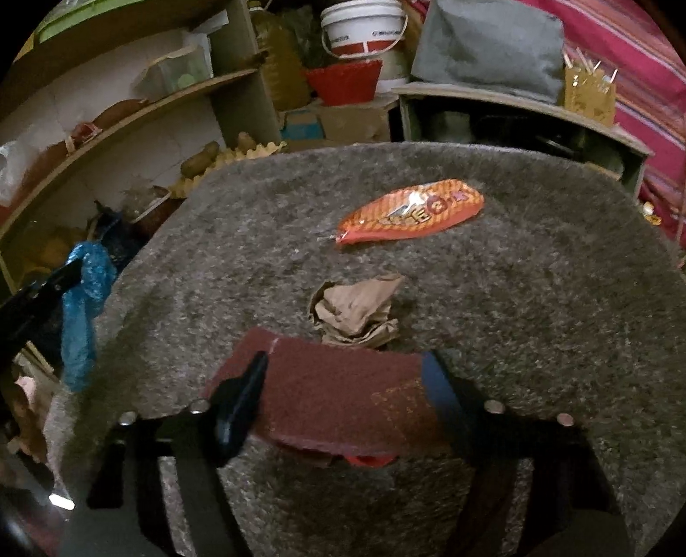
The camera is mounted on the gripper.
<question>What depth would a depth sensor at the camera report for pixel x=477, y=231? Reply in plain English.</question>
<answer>Pixel x=477, y=231 sits about 8.3 in away.</answer>
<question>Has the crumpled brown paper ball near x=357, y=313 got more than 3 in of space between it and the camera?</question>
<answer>yes</answer>
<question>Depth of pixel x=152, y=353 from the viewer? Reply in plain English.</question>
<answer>Approximately 7.1 in.</answer>
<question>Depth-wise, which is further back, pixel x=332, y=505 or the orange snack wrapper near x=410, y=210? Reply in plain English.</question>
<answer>The orange snack wrapper near x=410, y=210 is the more distant one.</answer>
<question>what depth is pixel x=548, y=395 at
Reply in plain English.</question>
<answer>Maybe 4.2 in.</answer>
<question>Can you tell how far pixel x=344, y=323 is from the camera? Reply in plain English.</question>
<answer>Roughly 5.4 in.</answer>
